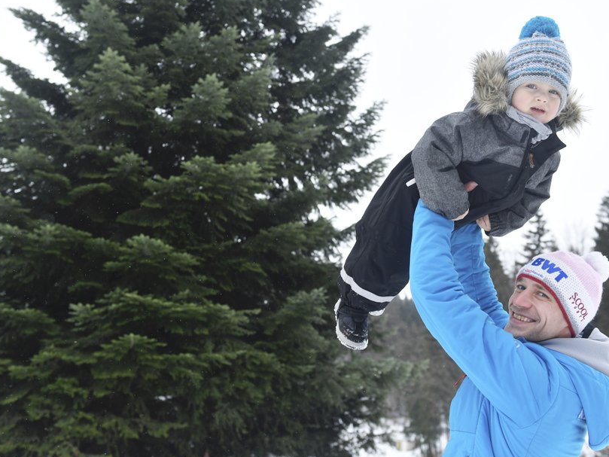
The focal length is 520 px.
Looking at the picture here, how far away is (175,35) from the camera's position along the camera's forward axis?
6.03 meters

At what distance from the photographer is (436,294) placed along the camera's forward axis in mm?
1170

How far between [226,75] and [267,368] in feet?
11.8

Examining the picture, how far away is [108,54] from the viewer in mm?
5280

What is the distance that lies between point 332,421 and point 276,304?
1864 millimetres

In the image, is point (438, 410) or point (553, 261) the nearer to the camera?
point (553, 261)

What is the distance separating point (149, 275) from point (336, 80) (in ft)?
13.8

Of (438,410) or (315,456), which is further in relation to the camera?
(438,410)

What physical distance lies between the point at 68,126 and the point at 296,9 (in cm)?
400

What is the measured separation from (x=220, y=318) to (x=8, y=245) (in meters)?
2.21

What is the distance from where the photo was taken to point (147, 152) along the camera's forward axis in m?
6.45

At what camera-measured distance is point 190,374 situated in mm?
4969

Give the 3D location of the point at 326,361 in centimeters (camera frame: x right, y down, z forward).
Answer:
(28, 167, 653)

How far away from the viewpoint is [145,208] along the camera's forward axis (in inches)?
226

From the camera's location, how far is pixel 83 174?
577 centimetres

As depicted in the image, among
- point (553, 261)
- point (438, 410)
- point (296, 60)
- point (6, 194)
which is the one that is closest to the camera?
point (553, 261)

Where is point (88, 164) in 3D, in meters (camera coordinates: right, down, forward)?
(-2.52, -0.75, 6.20)

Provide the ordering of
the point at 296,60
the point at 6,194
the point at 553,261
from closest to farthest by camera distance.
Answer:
the point at 553,261
the point at 6,194
the point at 296,60

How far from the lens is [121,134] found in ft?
20.3

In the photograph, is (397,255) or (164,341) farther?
(164,341)

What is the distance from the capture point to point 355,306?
5.23 feet

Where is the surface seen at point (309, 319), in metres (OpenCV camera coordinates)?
(0.06, 1.01, 5.74)

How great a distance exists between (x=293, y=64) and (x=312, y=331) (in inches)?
168
